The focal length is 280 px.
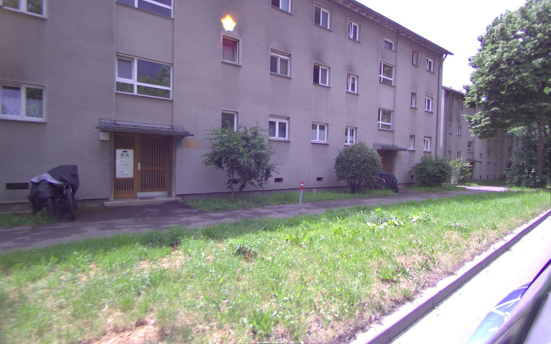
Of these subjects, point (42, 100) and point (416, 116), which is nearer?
point (42, 100)

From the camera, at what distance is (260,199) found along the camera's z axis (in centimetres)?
929

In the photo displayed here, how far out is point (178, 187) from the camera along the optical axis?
33.2ft

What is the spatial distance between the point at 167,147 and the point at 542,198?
15968 millimetres

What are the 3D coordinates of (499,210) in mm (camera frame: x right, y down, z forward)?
(6811, 1201, 8527)

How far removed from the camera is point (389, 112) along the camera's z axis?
714 inches

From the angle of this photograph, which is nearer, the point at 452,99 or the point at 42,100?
the point at 42,100

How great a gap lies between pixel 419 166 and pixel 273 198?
11.8 m

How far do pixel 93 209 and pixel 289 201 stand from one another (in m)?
5.97

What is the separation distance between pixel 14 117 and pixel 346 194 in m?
11.1

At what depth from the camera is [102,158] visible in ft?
28.7

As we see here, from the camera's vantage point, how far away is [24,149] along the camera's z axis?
771 cm

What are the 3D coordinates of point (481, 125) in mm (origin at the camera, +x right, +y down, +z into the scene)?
(18511, -3674, 25128)

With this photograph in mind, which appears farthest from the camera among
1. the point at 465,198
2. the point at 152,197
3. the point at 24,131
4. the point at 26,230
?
the point at 465,198

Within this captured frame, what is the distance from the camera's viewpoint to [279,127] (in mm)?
13082

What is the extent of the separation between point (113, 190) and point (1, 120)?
3.19 metres

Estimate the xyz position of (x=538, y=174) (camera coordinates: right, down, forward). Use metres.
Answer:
(20.17, 0.39, 21.57)

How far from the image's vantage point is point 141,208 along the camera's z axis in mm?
8345

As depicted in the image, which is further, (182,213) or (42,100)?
(42,100)

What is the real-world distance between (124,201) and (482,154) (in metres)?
39.8

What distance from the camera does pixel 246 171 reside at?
9791mm

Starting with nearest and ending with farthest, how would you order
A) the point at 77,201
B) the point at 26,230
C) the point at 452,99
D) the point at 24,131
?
the point at 26,230 < the point at 77,201 < the point at 24,131 < the point at 452,99

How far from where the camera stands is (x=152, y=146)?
10.1 metres
